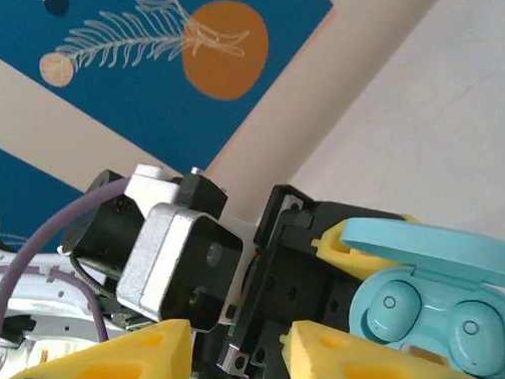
Which way should the gripper drift, left or right, to bump into the blue case near (485, 262)? Format: JSON
=> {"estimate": "right"}
Hit the earbud near (394, 310) sideways toward the nearest side edge of the frame. Which way is that, left or right? Format: JSON
=> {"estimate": "right"}
